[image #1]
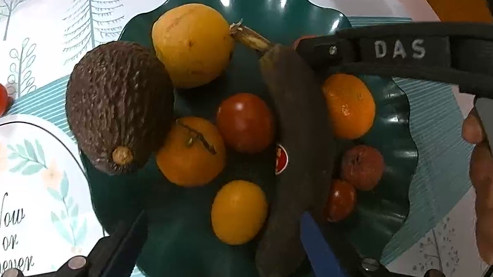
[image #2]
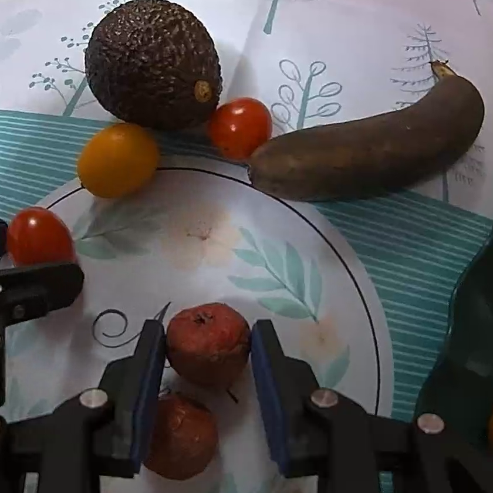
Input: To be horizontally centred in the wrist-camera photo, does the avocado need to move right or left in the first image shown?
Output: right
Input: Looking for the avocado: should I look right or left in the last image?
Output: left
